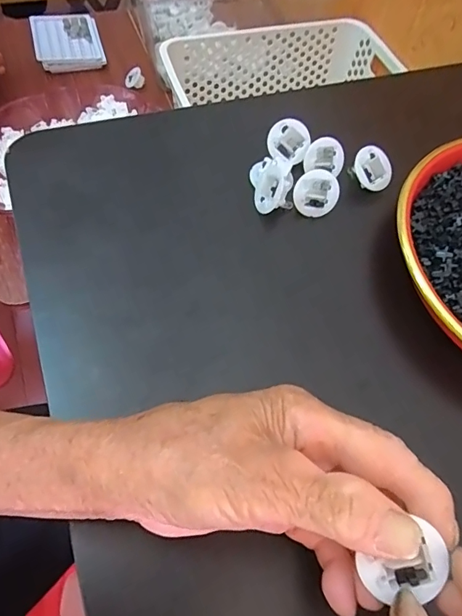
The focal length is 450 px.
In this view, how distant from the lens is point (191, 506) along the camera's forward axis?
15.8 centimetres

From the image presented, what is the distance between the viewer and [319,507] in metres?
0.155

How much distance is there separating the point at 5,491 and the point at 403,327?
29.7cm

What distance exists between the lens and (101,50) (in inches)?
30.06

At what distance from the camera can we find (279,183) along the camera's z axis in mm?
305

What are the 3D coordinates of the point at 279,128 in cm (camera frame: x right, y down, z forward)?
(3.7, -13.5, 34.0)

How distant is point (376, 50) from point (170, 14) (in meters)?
0.383

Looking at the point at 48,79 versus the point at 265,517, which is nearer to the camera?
the point at 265,517

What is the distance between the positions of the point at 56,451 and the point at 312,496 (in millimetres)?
102

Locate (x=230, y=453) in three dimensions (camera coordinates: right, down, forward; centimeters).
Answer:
(0.0, 5.2, 16.3)

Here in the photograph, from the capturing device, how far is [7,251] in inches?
21.54

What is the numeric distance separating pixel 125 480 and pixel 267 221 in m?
0.221

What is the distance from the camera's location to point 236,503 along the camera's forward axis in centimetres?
15.6

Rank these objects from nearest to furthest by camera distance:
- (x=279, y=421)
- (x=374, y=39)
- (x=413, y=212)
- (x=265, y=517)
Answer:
1. (x=265, y=517)
2. (x=279, y=421)
3. (x=413, y=212)
4. (x=374, y=39)

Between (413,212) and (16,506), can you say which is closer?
(16,506)

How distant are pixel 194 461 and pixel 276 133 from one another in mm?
262

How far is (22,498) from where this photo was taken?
0.636 feet

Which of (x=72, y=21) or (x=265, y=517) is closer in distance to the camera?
(x=265, y=517)

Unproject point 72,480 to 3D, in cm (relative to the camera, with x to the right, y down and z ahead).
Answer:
(-6.2, 6.8, 17.7)

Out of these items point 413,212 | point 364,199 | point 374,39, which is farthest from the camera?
point 374,39

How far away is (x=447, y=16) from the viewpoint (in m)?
0.529

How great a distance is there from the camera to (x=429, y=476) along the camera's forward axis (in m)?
0.175

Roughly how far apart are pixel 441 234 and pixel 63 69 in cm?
67.9
